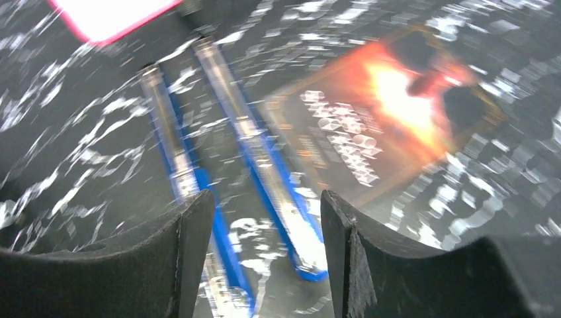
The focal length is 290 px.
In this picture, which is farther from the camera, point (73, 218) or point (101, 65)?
point (101, 65)

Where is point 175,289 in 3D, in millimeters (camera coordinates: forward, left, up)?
(94, 35, -42)

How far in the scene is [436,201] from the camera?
0.27 m

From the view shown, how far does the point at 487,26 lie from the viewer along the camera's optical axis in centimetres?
33.2

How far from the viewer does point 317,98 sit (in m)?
0.30

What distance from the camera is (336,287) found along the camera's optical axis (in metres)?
0.11

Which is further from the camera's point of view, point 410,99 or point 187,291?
point 410,99

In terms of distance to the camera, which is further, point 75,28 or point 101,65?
point 75,28

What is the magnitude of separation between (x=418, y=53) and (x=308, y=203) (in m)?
0.20

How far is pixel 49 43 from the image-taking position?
0.38 meters

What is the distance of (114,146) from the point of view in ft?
1.05

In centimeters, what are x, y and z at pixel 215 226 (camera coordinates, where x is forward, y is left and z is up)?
(28.1, 6.4, -6.3)

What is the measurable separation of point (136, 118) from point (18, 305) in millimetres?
324

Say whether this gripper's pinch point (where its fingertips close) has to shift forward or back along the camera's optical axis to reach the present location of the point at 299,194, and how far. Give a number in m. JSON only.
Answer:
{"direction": "forward", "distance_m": 0.135}

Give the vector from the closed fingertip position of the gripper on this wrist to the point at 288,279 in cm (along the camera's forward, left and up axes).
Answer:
(11.0, -1.4, -8.9)

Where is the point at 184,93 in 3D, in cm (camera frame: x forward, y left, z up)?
(33.6, 11.3, 8.1)

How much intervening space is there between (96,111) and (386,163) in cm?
33.3

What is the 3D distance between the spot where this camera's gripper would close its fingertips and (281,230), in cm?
13.4

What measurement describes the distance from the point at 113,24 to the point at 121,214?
0.21 meters

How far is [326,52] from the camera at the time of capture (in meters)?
0.34

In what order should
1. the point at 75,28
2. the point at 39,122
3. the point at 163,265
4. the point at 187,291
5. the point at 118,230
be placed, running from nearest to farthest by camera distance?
1. the point at 163,265
2. the point at 187,291
3. the point at 118,230
4. the point at 39,122
5. the point at 75,28

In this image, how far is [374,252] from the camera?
0.07m

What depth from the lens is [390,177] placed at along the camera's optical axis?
0.27m

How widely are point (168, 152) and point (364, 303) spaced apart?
0.924ft

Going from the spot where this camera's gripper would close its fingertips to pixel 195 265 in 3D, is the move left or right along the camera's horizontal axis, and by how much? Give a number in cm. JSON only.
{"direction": "left", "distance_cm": 2.7}

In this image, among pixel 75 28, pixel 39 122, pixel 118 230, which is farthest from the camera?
pixel 75 28

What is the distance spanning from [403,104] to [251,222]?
196mm
